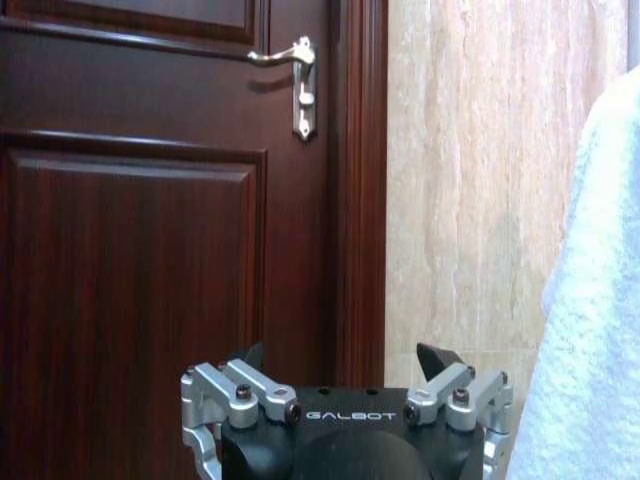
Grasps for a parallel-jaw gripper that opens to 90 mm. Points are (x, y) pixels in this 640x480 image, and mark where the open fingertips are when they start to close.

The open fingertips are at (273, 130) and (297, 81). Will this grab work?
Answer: No

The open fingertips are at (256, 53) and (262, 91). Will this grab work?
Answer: No

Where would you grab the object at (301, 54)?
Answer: [[289, 99], [316, 54]]

